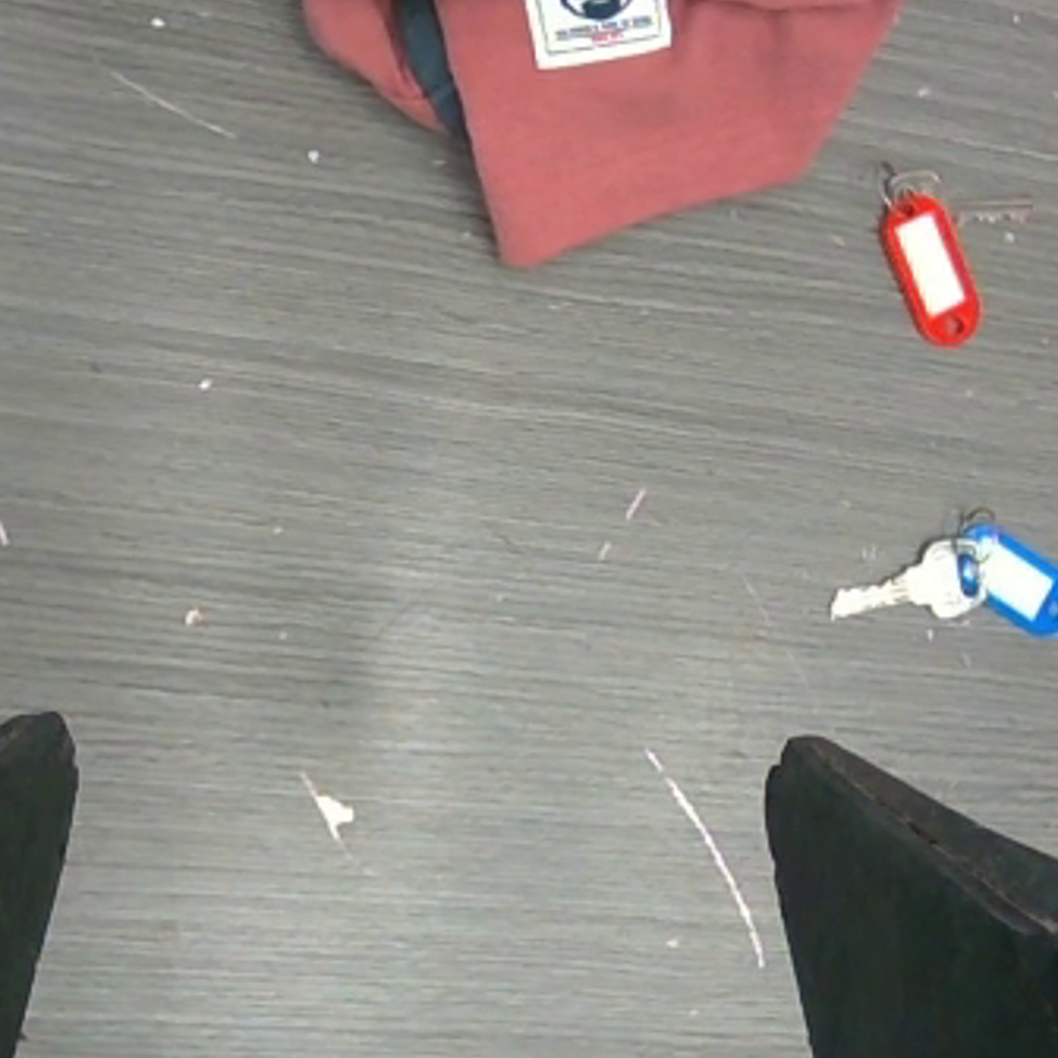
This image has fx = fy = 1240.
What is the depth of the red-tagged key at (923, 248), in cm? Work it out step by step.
Physical size ≈ 5.0 cm
Edge pixels: (904, 193), (957, 345)
Apparent size = √((957 − 904)² + (345 − 193)²) = 161 px
Distance from the camera = focal length × physical size / apparent size = 1240 × 5.0 / 161 = 38.5 cm
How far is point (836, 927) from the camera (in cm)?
12.4
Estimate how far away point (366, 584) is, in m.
0.358
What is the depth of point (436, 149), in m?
0.359
